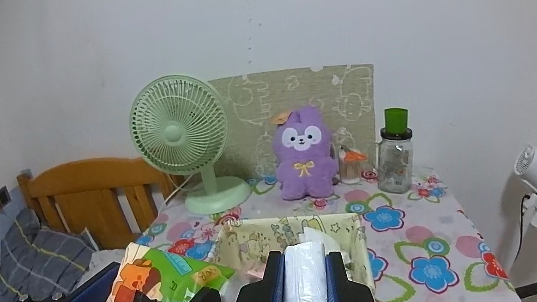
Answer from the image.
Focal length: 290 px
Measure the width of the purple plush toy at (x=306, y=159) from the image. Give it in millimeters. About 138 mm across.
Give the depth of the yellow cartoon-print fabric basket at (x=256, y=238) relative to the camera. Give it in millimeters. Close to 411 mm.
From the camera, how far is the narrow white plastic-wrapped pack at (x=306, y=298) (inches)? It's roughly 4.0 in from the lens.
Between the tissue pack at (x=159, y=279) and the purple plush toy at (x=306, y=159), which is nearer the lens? The tissue pack is closer.
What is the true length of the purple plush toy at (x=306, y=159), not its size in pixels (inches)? Maybe 8.7 in.
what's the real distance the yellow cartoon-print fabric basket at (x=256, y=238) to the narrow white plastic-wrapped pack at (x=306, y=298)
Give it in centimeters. It comes to 32.0 cm.
